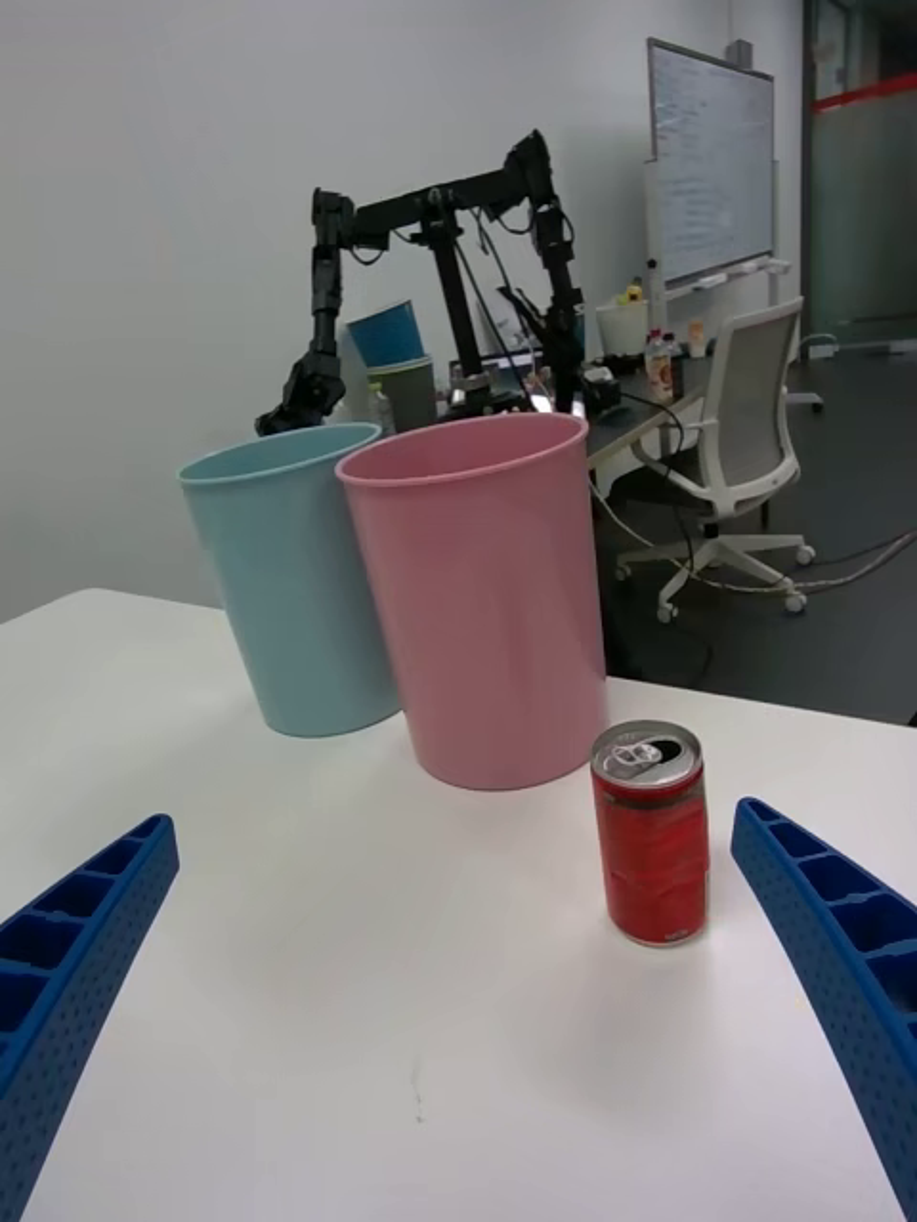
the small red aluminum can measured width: 51 mm
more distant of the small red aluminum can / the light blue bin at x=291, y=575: the light blue bin
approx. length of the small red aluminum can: 112 mm
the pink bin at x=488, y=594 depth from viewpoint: 445 mm
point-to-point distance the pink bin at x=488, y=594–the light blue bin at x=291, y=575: 175 mm
